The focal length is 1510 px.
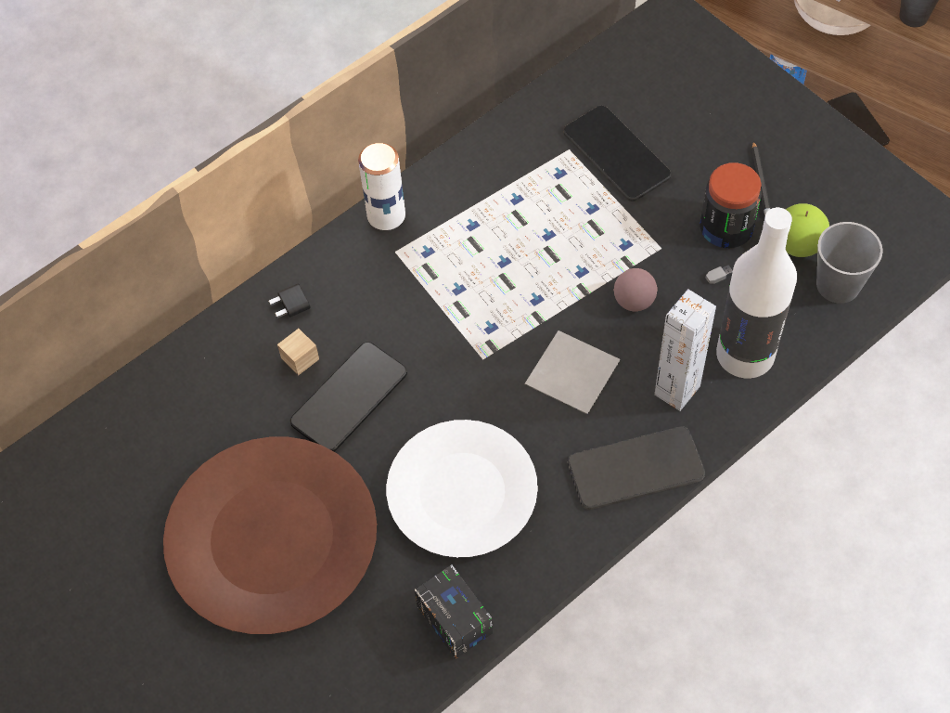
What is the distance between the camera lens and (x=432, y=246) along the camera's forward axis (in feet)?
6.78

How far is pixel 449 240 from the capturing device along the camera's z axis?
6.790 feet

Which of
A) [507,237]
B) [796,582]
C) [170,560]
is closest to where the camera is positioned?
[170,560]

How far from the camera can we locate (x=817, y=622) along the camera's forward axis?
2654 millimetres

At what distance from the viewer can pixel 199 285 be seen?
2131 mm

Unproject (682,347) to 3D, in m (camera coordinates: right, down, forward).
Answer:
(0.248, -0.011, 1.802)

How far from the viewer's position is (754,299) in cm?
178.9

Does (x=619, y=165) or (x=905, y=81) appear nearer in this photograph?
(x=619, y=165)

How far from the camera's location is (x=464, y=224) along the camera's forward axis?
2083 millimetres

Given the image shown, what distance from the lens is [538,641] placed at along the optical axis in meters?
2.65

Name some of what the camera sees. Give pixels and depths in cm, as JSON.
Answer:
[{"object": "box", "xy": [684, 349], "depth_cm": 180.2}, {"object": "ball", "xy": [635, 290], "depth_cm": 195.9}]

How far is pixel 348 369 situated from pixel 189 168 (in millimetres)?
1379

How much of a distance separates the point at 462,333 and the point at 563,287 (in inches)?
6.01

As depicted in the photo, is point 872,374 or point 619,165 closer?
point 619,165

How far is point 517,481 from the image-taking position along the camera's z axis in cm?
187.2

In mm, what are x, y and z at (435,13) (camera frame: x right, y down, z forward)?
(-55, -477, 2099)

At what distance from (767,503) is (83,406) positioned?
1341 millimetres

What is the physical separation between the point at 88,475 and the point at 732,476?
1318 mm
